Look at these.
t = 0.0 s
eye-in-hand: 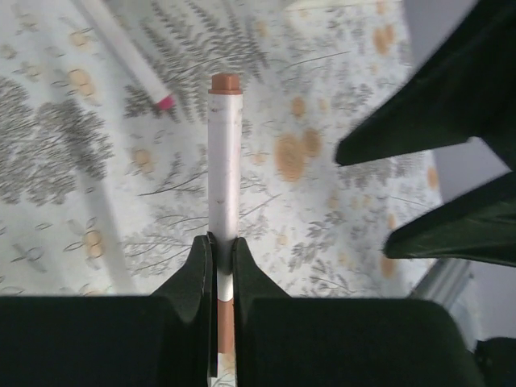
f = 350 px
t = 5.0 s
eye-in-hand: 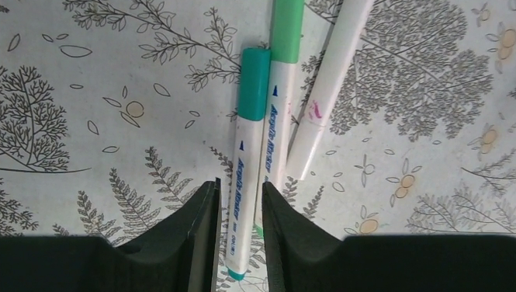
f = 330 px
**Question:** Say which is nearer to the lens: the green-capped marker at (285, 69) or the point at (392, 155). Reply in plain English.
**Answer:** Of the green-capped marker at (285, 69) and the point at (392, 155), nearest the camera position is the green-capped marker at (285, 69).

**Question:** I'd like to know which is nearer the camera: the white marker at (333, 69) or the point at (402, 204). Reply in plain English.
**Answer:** Measured from the camera, the closer of the white marker at (333, 69) and the point at (402, 204) is the white marker at (333, 69).

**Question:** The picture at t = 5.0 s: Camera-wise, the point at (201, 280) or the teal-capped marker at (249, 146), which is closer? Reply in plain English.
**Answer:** Checking the point at (201, 280) against the teal-capped marker at (249, 146), the one with less depth is the point at (201, 280).

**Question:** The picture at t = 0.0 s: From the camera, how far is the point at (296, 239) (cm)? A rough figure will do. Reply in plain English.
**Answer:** The camera depth at the point at (296, 239) is 33 cm.

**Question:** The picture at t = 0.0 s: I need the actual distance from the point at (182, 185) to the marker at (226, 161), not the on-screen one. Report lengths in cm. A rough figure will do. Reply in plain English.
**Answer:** The distance of the point at (182, 185) from the marker at (226, 161) is about 13 cm.

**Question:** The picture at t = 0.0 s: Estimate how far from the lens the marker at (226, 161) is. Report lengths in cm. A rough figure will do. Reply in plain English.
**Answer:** The depth of the marker at (226, 161) is 12 cm.

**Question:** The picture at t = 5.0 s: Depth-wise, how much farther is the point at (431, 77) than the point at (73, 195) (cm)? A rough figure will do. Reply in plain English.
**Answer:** How much farther the point at (431, 77) is than the point at (73, 195) from the camera: 3 cm.

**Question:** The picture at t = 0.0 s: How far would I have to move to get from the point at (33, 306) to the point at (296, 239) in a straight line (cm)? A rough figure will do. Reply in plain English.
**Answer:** From the point at (33, 306) to the point at (296, 239) it is 31 cm.

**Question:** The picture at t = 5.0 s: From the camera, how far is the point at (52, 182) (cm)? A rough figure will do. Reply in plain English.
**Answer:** The point at (52, 182) appears at a camera distance of 14 cm.

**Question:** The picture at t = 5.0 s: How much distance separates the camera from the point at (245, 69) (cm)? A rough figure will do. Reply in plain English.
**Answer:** The z-distance from the camera to the point at (245, 69) is 14 cm.

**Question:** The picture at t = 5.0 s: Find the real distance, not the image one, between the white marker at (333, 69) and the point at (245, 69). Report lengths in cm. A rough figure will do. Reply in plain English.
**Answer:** The white marker at (333, 69) and the point at (245, 69) sit about 4 cm from each other.

